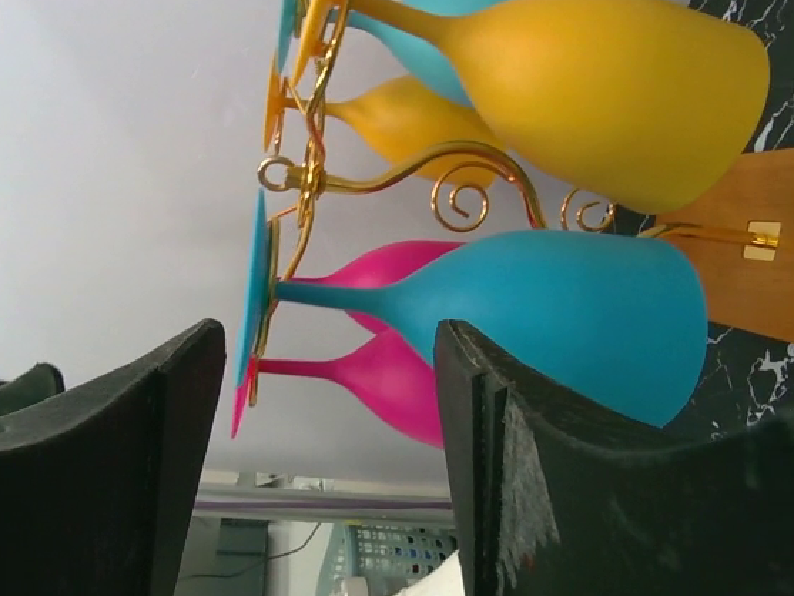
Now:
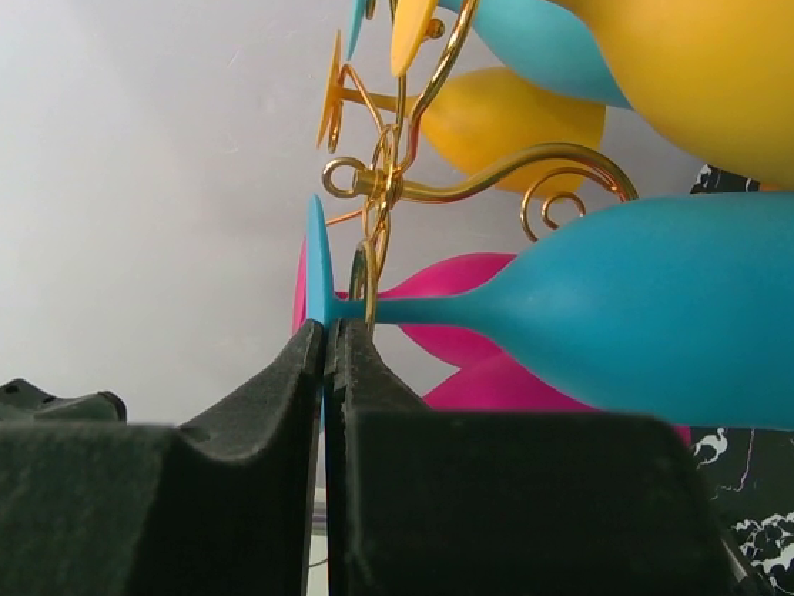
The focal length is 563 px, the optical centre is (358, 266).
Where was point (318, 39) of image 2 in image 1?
[271, 54]
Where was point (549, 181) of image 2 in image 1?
[456, 173]
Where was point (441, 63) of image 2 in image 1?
[319, 77]
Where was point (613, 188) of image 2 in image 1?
[511, 179]
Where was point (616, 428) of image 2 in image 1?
on the gripper
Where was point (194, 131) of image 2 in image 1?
[160, 141]
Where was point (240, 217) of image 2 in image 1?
[205, 219]
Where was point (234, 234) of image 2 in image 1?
[200, 235]
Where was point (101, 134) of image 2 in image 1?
[74, 145]
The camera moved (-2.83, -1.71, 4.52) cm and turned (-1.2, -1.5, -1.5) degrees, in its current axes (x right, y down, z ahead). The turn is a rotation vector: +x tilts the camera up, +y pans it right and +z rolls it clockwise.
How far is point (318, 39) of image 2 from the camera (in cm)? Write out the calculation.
Match in image 1: (271, 54)
Lens distortion: small
With the camera's turn undone = (271, 54) rotated by (1.2, 1.5, 1.5) degrees = (291, 39)
Parallax in x = 291 - 318 = -27 px
Pixels from centre = 291 - 358 = -67 px
Depth = (focal length * move right - pixels from centre * move ahead) / parallax = (563 * (-2.83) - (-67) * 4.52) / (-27) = (-1593.29 - (-302.84)) / (-27) = -1290.45 / (-27) = 47.8 cm
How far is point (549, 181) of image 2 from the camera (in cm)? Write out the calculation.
Match in image 1: (456, 173)
Lens distortion: small
With the camera's turn undone = (456, 173) rotated by (1.2, 1.5, 1.5) degrees = (474, 163)
Parallax in x = 474 - 549 = -75 px
Pixels from centre = 474 - 358 = 116 px
Depth = (focal length * move right - pixels from centre * move ahead) / parallax = (563 * (-2.83) - 116 * 4.52) / (-75) = (-1593.29 - 524.32) / (-75) = -2117.61 / (-75) = 28.2 cm
